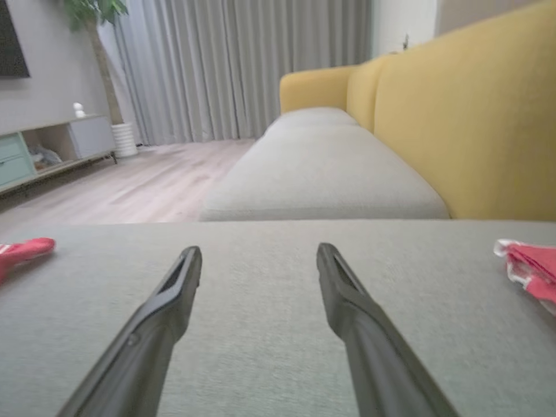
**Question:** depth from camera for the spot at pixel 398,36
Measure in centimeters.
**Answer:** I'd say 219.9cm.

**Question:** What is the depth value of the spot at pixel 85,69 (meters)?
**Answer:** It's about 2.919m away.

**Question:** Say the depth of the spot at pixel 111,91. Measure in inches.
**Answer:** Maybe 118.1in.

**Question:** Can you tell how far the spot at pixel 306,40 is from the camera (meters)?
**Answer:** About 3.301m.

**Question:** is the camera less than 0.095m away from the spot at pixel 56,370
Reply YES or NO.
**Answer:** NO

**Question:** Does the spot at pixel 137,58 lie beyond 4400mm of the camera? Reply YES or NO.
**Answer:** NO

